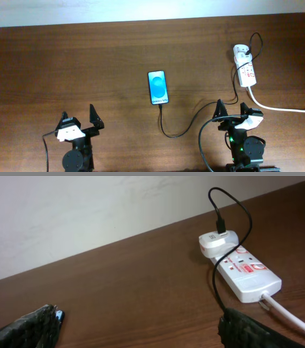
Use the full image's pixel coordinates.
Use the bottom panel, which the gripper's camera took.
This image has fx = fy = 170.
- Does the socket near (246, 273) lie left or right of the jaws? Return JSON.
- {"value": "right"}
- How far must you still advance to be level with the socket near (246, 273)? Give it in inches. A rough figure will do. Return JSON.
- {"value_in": 7}
